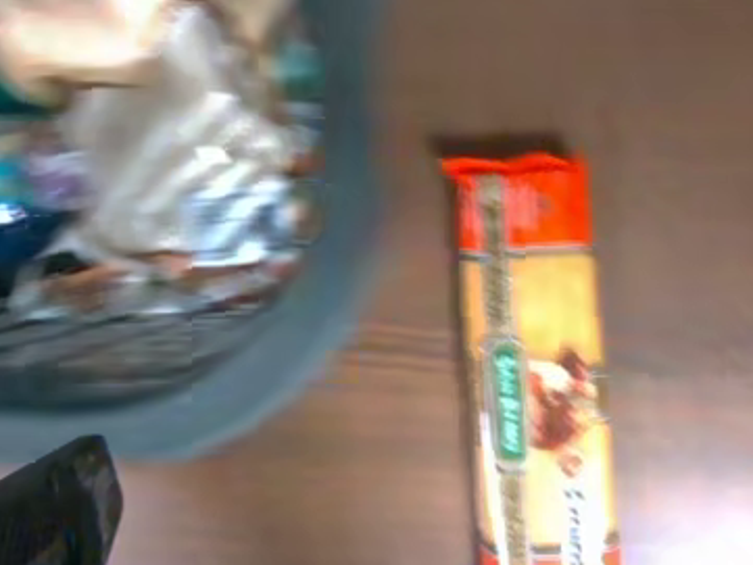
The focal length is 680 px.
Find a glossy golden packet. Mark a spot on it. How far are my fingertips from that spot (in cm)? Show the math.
Where the fingertips would meet: at (451, 472), depth ≈ 9.5 cm
Glossy golden packet: at (549, 555), depth ≈ 40.5 cm
Forward = object depth - fingertip depth = 40.5 - 9.5 = 31.0 cm
Right of the fingertips ≈ 5.8 cm
Down from the fingertips ≈ 16.5 cm
Total distance = √(forward² + right² + down²) = √(31.0² + 5.8² + 16.5²) = 35.6 cm
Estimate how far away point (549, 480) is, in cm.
40.7
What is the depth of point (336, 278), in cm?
45.0
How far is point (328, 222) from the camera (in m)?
0.453
